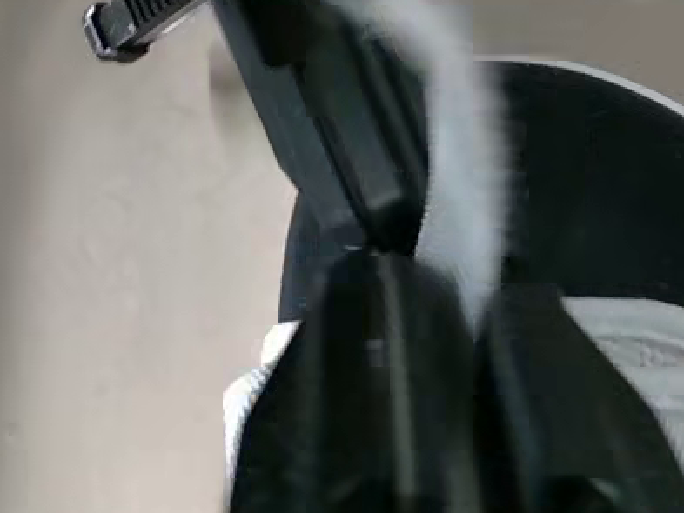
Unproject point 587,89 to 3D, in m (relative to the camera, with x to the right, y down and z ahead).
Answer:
(0.042, -0.029, 0.113)

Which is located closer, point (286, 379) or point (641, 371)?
point (286, 379)

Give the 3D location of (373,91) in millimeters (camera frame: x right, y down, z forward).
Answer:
(4, -23, 93)

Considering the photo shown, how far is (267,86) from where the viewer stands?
99 mm

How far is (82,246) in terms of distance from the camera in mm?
170

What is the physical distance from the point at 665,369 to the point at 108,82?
0.474ft

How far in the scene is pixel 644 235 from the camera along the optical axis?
0.100m

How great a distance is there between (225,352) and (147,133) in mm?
58

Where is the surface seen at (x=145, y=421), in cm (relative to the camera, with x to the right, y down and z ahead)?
(-4.4, 3.7, 15.8)

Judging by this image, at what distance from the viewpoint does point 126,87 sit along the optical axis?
0.557 ft

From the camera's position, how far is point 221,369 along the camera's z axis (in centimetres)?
15.2

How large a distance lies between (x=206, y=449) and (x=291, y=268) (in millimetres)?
44

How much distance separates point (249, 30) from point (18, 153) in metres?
0.112

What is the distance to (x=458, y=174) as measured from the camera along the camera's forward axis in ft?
0.308

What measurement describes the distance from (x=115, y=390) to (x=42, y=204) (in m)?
0.053

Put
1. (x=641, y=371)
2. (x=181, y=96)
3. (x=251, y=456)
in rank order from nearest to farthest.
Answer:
(x=251, y=456) < (x=641, y=371) < (x=181, y=96)

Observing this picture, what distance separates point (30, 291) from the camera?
6.90 inches

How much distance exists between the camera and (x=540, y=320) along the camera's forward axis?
2.96 inches

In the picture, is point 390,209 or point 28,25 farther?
point 28,25

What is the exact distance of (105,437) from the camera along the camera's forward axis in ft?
0.531

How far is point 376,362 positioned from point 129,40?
10.0cm

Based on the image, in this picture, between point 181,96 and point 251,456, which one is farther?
point 181,96

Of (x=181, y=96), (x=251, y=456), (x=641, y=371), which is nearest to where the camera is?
(x=251, y=456)
